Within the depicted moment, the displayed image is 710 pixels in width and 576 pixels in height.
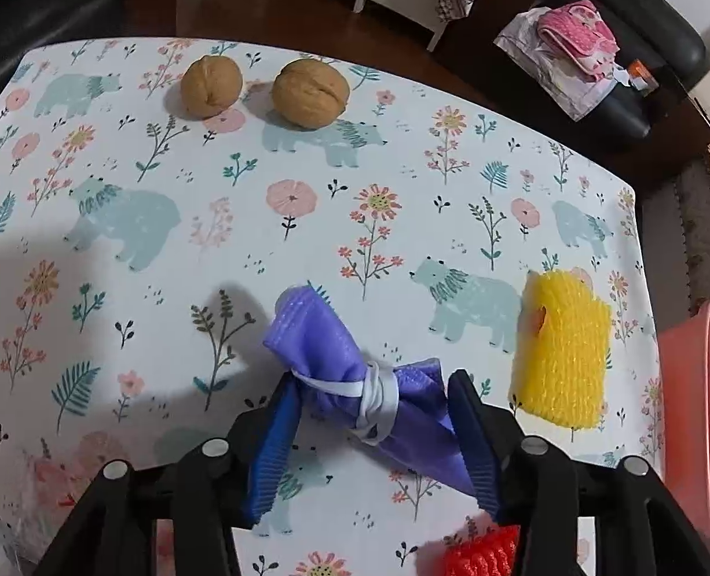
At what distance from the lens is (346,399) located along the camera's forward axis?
10.6 centimetres

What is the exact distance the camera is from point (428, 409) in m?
0.111

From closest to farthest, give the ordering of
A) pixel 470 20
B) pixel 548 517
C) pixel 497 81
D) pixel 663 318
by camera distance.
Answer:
pixel 548 517 < pixel 663 318 < pixel 470 20 < pixel 497 81

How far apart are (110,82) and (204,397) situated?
0.196 m

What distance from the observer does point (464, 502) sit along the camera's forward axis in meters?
0.129

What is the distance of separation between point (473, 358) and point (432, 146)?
12.4 centimetres

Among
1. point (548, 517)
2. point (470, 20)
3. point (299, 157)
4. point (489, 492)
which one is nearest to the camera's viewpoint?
point (548, 517)

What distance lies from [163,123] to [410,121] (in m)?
0.142

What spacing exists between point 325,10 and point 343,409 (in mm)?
1515

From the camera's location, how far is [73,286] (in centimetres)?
11.8

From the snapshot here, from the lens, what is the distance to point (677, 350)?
192 mm

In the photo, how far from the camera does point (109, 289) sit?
0.123 metres

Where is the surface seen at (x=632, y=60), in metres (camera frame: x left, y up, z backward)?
(-1.056, 0.899, -0.852)

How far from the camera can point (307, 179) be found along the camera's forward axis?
16.5cm

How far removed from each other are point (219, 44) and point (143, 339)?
178 millimetres

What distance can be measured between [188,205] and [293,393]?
3.80 inches

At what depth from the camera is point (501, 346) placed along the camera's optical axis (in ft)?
0.529

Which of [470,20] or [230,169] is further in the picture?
[470,20]

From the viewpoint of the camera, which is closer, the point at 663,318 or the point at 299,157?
the point at 299,157

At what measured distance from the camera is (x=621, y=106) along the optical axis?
0.778 meters

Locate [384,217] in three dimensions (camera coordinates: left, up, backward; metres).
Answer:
(-0.014, 0.034, -0.169)

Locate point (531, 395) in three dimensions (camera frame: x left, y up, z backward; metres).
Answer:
(-0.083, -0.051, -0.149)

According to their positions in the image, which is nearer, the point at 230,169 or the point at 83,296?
the point at 83,296
